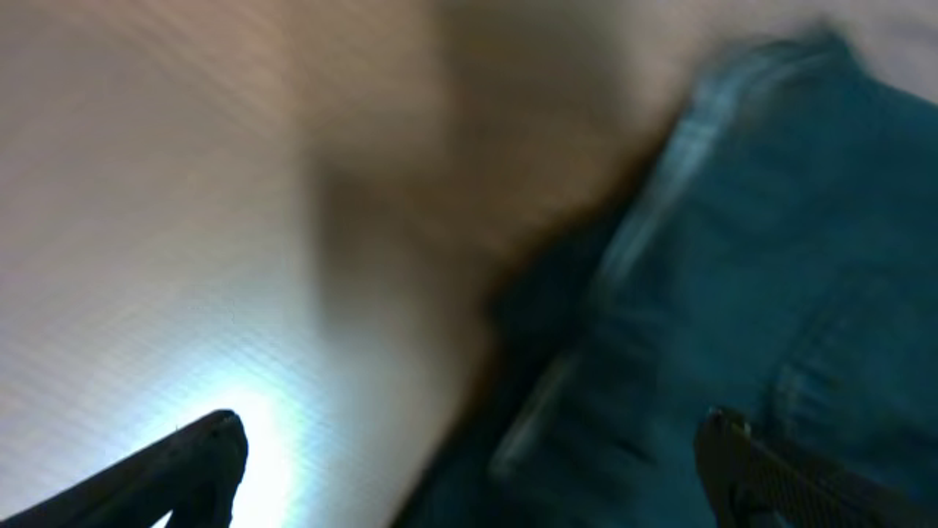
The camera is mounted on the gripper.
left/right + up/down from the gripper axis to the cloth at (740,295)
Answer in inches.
5.5 in right; 2.0 in down
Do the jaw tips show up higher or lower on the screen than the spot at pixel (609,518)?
higher
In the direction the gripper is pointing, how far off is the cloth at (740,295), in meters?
0.146 m
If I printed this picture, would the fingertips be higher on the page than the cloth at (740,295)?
no
